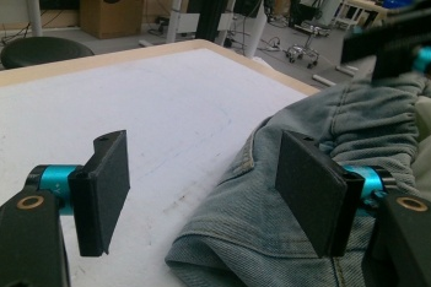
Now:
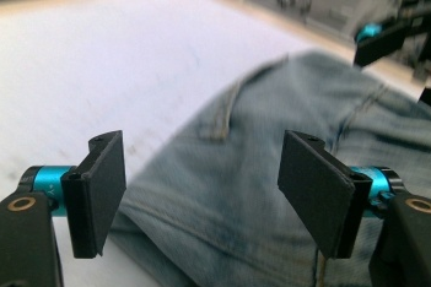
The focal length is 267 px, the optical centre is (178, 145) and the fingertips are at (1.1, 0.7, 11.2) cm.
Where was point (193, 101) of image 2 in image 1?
[229, 156]
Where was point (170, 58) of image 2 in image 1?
[206, 116]
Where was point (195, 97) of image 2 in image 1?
[231, 153]
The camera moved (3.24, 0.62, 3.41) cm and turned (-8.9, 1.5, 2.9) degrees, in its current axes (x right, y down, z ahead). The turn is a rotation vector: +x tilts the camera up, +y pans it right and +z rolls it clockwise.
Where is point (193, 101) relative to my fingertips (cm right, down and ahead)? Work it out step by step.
In image 1: (229, 156)
Lens distortion: small
Without the rotation = (229, 156) rotated by (8.9, -1.5, -2.9) degrees = (222, 112)
Disparity in x = 222 - 193 = 29 px
Pixels from centre = 222 - 178 = 44 px
Depth = (focal length * move right - pixels from centre * move ahead) / disparity = (267 * 3.24 - 44 * 3.41) / 29 = (865.08 - 150.04) / 29 = 715.04 / 29 = 24.7 cm
Right of the camera = (x - centre x) * depth / focal length = (193 - 178) * 24.7 / 267 = 1.4 cm
Down from the camera = (y - centre y) * depth / focal length = (101 - 145) * 24.7 / 267 = -4.1 cm
From the fingertips = (right, down, depth) - fingertips = (1.4, -4.1, 24.7) - (1.1, 0.7, 11.2) = (0.3, -4.8, 13.5) cm
Would closing now pinch that exact spot? no
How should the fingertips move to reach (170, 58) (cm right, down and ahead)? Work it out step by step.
In image 1: (206, 116)
Lens distortion: small
Without the rotation = (206, 116) rotated by (8.9, -1.5, -2.9) degrees = (197, 72)
Disparity in x = 197 - 170 = 27 px
Pixels from centre = 197 - 178 = 19 px
Depth = (focal length * move right - pixels from centre * move ahead) / disparity = (267 * 3.24 - 19 * 3.41) / 27 = (865.08 - 64.79) / 27 = 800.29 / 27 = 29.6 cm
Right of the camera ~ -0.9 cm
Down from the camera ~ -9.8 cm
From the fingertips = (right, down, depth) - fingertips = (-0.9, -9.8, 29.6) - (1.1, 0.7, 11.2) = (-2.0, -10.5, 18.4) cm
Would closing now pinch that exact spot? no
